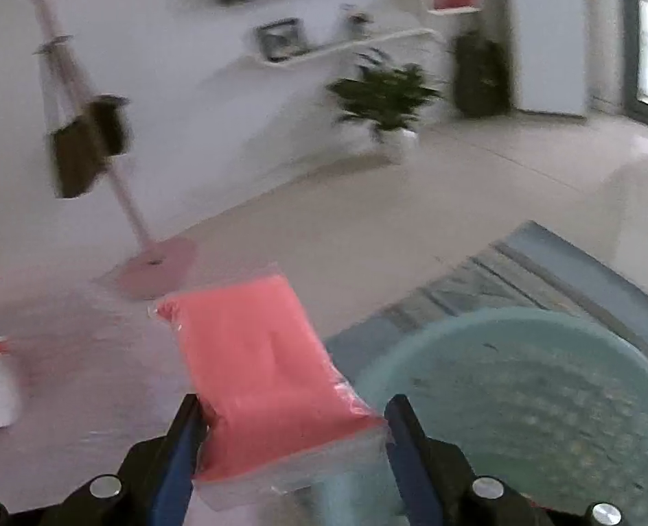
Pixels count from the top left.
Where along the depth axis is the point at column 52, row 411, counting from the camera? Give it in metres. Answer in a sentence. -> The point at column 52, row 411 is at a depth of 0.212 metres.
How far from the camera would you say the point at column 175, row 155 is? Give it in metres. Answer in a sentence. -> Along the camera's viewing axis, the point at column 175, row 155 is 1.625 metres out.
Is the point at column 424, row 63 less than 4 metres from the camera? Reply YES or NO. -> YES.
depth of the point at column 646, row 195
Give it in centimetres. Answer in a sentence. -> The point at column 646, row 195 is at a depth of 80.8 centimetres.
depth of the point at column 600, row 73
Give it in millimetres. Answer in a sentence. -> The point at column 600, row 73 appears at a camera distance of 2036 millimetres.
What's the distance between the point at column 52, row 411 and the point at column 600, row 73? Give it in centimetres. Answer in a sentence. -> Going straight from the point at column 52, row 411 to the point at column 600, row 73 covers 294.7 centimetres.
